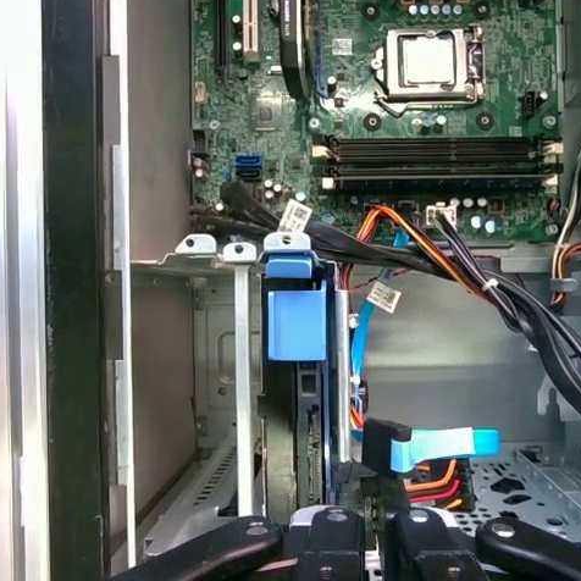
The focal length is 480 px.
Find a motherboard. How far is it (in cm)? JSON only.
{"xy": [346, 104], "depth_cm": 32.2}
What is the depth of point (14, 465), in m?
0.337
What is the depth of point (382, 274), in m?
0.283
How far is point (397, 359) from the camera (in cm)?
34.0
